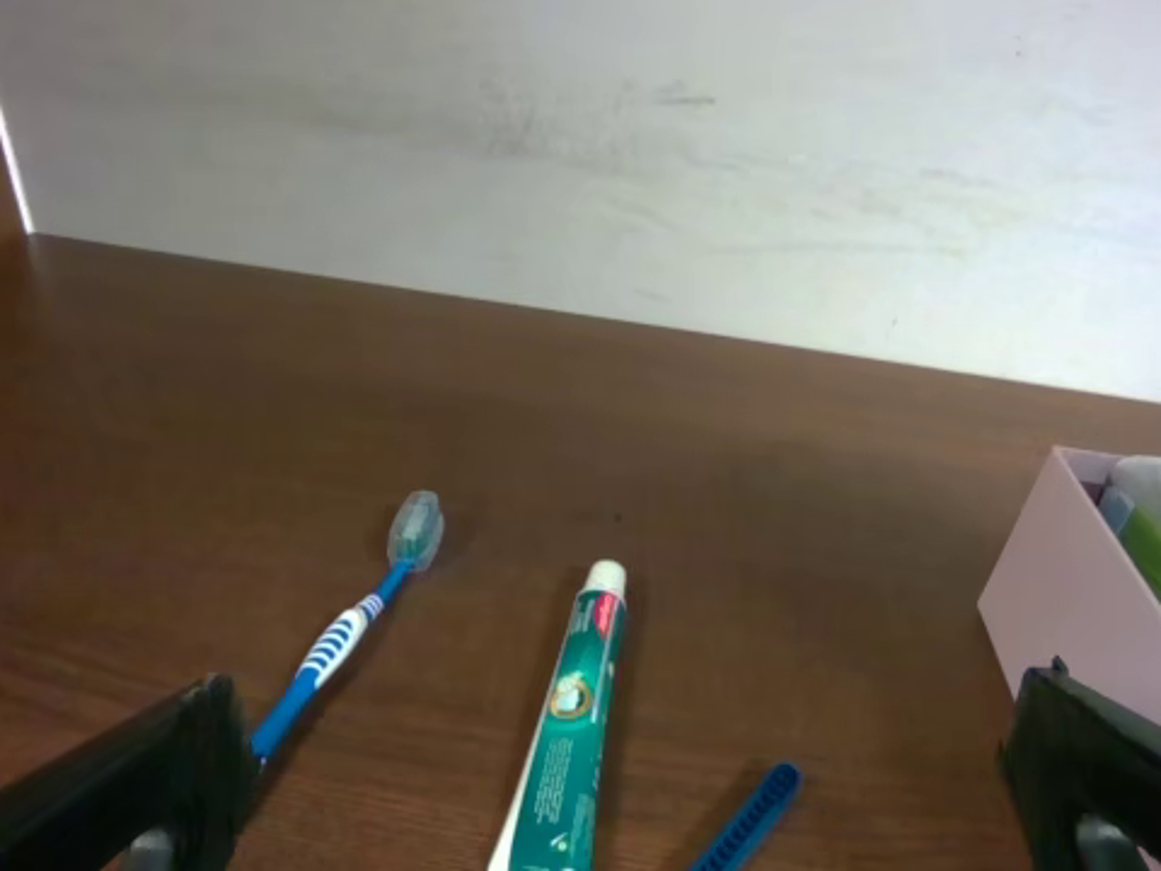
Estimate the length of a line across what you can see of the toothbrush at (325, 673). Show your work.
Actual span ≈ 13.0 cm
Opposite edges: (265, 766), (436, 502)
Apparent span = √((436 - 265)² + (766 - 502)²) = 315 px
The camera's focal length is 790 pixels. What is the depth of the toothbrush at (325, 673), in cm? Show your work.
Distance = focal length · actual span / apparent span = 790 · 13.0 / 315 = 32.6 cm
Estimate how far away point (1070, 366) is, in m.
0.61
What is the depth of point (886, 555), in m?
0.41
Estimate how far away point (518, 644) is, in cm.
32.5
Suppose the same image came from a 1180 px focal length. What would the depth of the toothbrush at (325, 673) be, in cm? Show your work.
Distance = focal length · actual span / apparent span = 1180 · 13.0 / 315 = 48.7 cm
